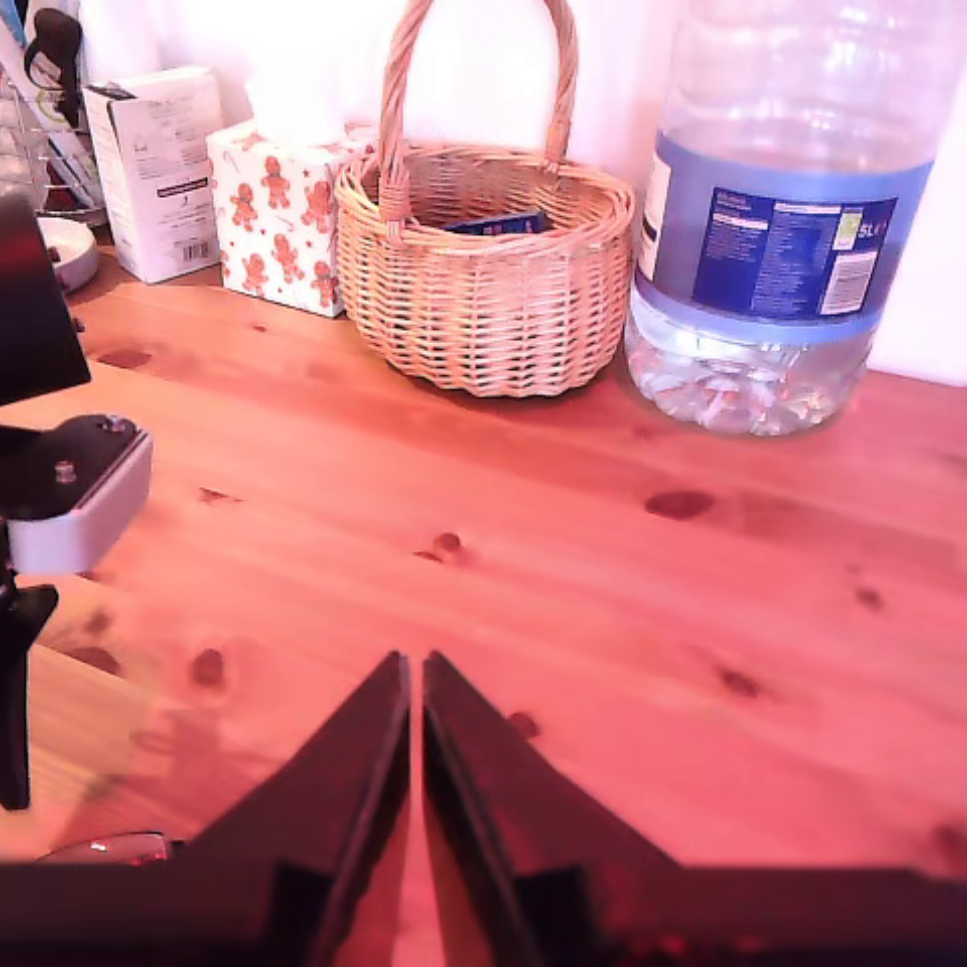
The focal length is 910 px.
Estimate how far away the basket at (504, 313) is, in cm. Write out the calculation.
Actual span ≈ 19.4 cm
Opposite edges: (337, 198), (633, 198)
Apparent span = 633 - 337 = 296 px
Depth = focal length × actual span / apparent span = 910 × 19.4 / 296 = 59.6 cm
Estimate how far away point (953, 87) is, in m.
0.49
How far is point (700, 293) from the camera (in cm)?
54.3
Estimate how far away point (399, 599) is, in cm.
47.2
